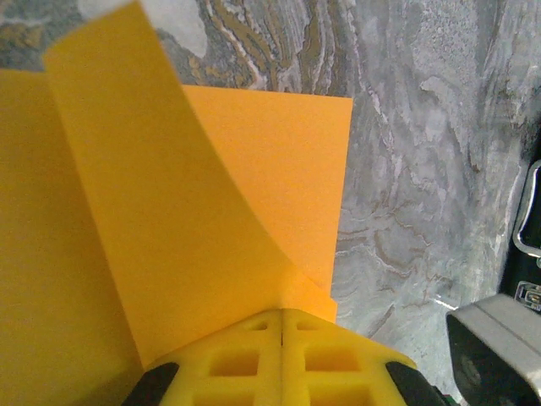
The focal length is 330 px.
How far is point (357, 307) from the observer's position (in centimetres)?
13.1

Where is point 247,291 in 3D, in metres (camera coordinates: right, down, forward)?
(-0.006, 0.020, 0.077)

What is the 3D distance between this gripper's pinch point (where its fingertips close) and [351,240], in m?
0.041

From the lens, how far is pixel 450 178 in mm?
180

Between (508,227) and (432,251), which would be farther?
(508,227)

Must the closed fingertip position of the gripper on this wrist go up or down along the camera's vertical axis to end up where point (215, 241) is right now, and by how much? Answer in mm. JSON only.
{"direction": "up", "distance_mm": 27}

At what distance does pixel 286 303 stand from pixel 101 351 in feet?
0.155

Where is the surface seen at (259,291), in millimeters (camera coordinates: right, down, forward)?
(-4, 21, 80)

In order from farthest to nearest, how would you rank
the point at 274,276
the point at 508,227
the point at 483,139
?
the point at 508,227, the point at 483,139, the point at 274,276

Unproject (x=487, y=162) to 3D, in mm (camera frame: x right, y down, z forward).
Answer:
(147, -28, 227)

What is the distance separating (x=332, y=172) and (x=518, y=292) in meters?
0.392

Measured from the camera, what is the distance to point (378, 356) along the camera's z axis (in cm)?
6.4

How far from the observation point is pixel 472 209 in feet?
0.732

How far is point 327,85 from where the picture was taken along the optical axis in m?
0.089

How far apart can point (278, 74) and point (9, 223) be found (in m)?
0.058

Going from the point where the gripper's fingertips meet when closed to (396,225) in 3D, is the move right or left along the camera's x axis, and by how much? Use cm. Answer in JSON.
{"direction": "right", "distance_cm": 5.0}

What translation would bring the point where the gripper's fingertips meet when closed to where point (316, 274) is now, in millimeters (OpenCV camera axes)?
(11, -14, 6)

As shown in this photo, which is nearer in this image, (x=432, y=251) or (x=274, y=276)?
(x=274, y=276)

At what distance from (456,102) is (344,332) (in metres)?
0.138

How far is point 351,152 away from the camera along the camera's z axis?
0.342ft

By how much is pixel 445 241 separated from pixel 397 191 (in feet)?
0.278

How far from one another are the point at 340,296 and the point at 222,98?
0.084 meters

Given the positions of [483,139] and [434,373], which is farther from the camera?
[434,373]

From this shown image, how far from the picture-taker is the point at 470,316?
0.382 ft

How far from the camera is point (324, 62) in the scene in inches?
3.40

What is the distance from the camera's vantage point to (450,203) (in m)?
0.187

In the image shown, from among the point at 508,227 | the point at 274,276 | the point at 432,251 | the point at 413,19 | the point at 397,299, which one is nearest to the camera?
the point at 274,276
